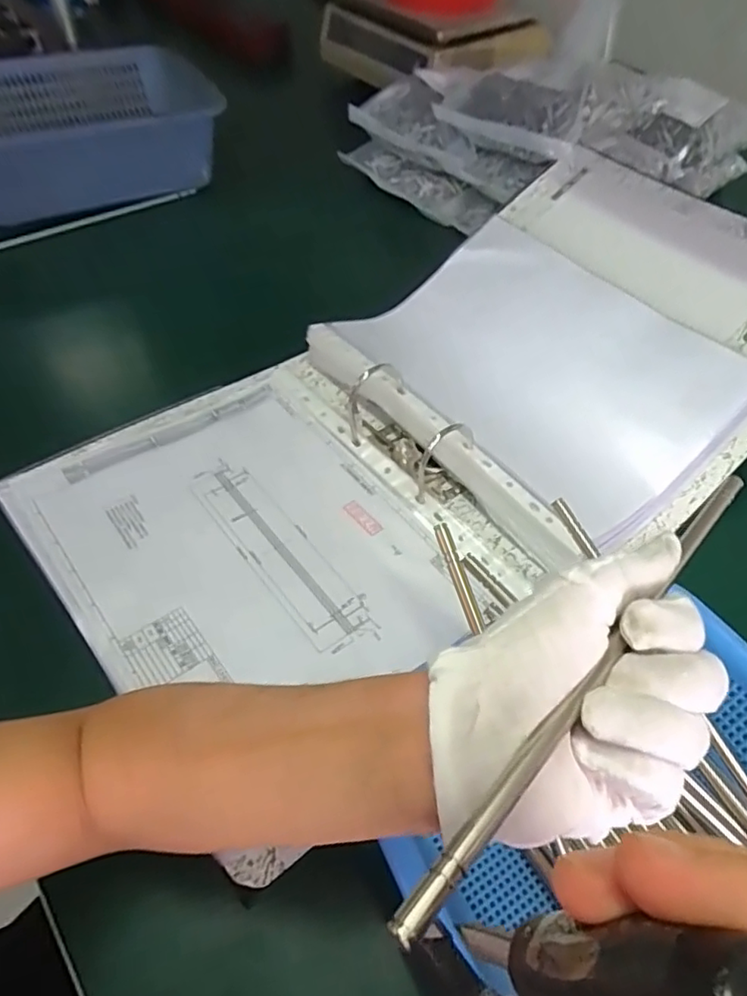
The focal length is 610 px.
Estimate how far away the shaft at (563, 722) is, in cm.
21.3
